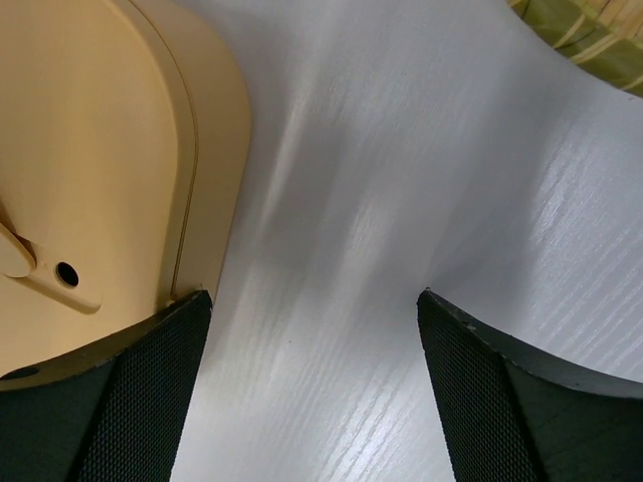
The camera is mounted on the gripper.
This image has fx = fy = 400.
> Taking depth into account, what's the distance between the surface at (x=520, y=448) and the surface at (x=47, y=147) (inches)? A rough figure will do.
Approx. 6 inches.
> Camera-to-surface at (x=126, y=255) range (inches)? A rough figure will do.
Approx. 5 inches.
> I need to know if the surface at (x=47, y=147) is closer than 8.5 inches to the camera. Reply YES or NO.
YES.
